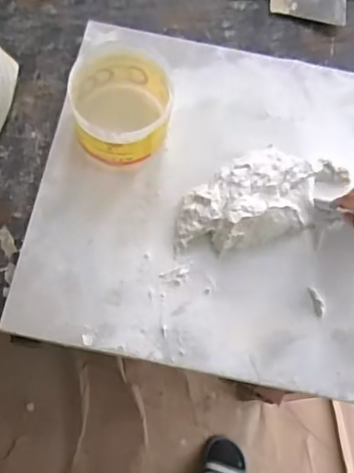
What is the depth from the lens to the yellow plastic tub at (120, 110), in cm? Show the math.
Edge pixels: (120, 42), (120, 165)
Real span parallel to the image plane ≈ 14.3 cm
Apparent span = 165 − 42 = 123 px
Focal length ≈ 540 px
Distance from the camera = focal length × real span ÷ apparent span = 540 × 14.3 ÷ 123 = 62.8 cm
